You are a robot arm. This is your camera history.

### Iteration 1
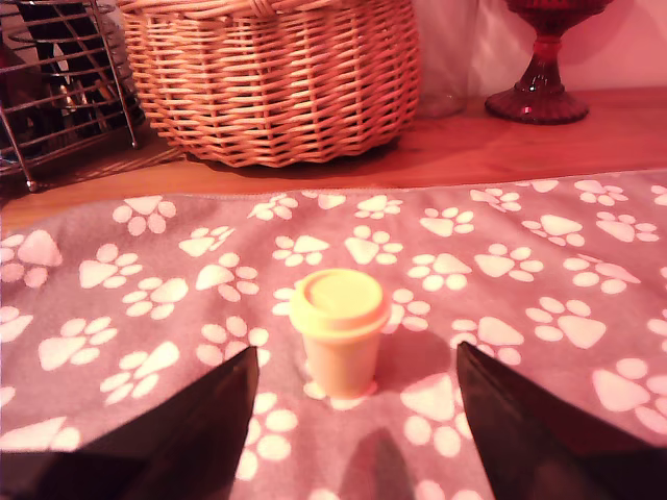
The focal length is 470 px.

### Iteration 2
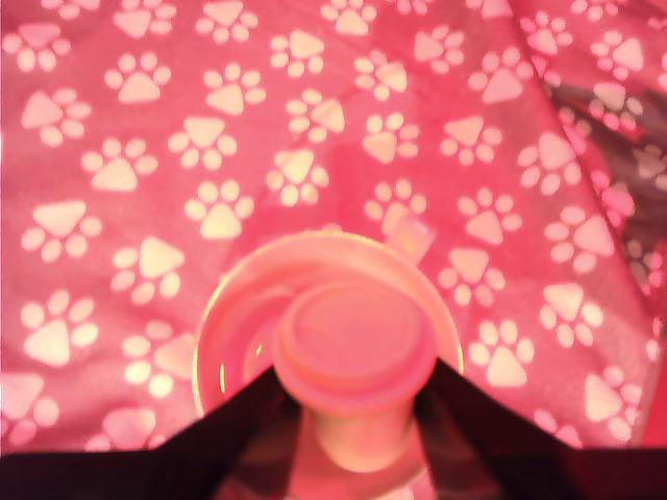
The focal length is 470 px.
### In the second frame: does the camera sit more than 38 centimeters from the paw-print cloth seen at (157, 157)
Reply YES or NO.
NO

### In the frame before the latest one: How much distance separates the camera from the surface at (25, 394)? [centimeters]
18.8 centimeters

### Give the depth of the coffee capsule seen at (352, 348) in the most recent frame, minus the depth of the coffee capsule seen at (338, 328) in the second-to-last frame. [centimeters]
-6.0 centimeters

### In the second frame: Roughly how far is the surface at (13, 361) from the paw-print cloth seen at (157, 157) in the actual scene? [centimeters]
11.3 centimeters

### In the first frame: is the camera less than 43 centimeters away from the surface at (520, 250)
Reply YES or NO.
YES

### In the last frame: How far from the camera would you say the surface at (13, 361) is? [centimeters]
20.0 centimeters

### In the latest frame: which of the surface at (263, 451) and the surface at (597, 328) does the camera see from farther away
the surface at (597, 328)

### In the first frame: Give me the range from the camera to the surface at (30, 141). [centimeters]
34.0 centimeters

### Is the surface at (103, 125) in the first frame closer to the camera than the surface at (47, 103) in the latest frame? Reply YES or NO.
NO

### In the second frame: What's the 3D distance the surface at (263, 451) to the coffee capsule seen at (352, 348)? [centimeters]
2.6 centimeters

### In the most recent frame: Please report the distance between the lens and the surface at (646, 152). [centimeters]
27.7 centimeters

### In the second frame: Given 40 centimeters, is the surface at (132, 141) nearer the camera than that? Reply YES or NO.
YES

